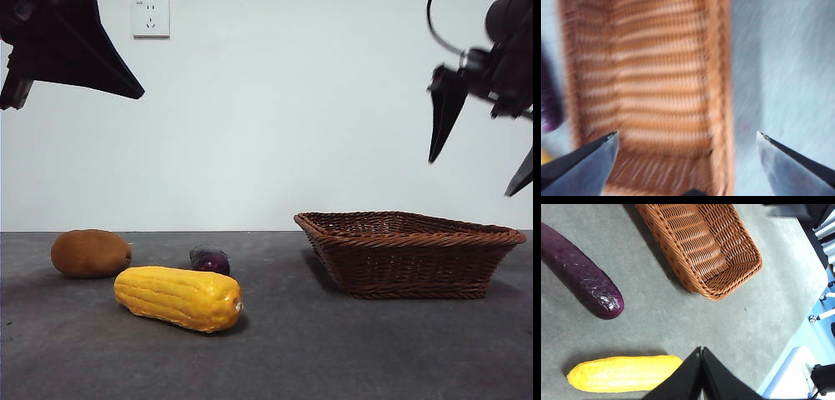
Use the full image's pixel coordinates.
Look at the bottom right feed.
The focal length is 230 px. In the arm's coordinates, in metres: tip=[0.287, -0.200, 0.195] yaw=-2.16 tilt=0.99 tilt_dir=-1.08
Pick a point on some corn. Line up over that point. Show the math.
Corn: at (624, 373)
Going straight down, the gripper lands at: (619, 387)
Gap right in the image ≈ 0.002 m
Gap up in the image ≈ 0.013 m
Image right, in the arm's axes = (cos(yaw), sin(yaw)) = (cos(-2.16), sin(-2.16)) = (-0.556, -0.831)
Image up, in the arm's axes = (-sin(yaw), cos(yaw)) = (0.831, -0.556)
Move = gap right * image right + gap up * image up = 0.002 * (-0.556, -0.831) + 0.013 * (0.831, -0.556) = (0.010, -0.009) m
Target = tip + move = (0.287, -0.200) + (0.010, -0.009) = (0.297, -0.209) m
Distance to move = sqrt(0.010^2 + (-0.009)^2) = 0.013 m
Lined up to begin with (within 0.02 m)? 0.013 < 0.02, so yes
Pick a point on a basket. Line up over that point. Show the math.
Basket: at (693, 234)
Going straight down, the gripper lands at: (619, 387)
Gap right in the image ≈ 0.098 m
Gap up in the image ≈ 0.281 m
Image right, in the arm's axes = (cos(yaw), sin(yaw)) = (cos(-2.16), sin(-2.16)) = (-0.556, -0.831)
Image up, in the arm's axes = (-sin(yaw), cos(yaw)) = (0.831, -0.556)
Move = gap right * image right + gap up * image up = 0.098 * (-0.556, -0.831) + 0.281 * (0.831, -0.556) = (0.179, -0.238) m
Target = tip + move = (0.287, -0.200) + (0.179, -0.238) = (0.466, -0.438) m
Distance to move = sqrt(0.179^2 + (-0.238)^2) = 0.298 m
Lined up to begin with (within 0.02 m)? 0.298 >= 0.02, so no
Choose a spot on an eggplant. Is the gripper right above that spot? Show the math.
Eggplant: at (578, 270)
Going straight down, the gripper lands at: (619, 387)
Gap right in the image ≈ -0.066 m
Gap up in the image ≈ 0.117 m
Image right, in the arm's axes = (cos(yaw), sin(yaw)) = (cos(-2.16), sin(-2.16)) = (-0.556, -0.831)
Image up, in the arm's axes = (-sin(yaw), cos(yaw)) = (0.831, -0.556)
Move = gap right * image right + gap up * image up = -0.066 * (-0.556, -0.831) + 0.117 * (0.831, -0.556) = (0.134, -0.010) m
Target = tip + move = (0.287, -0.200) + (0.134, -0.010) = (0.421, -0.210) m
Distance to move = sqrt(0.134^2 + (-0.010)^2) = 0.134 m
Lined up (within 0.02 m)? 0.134 >= 0.02, so no
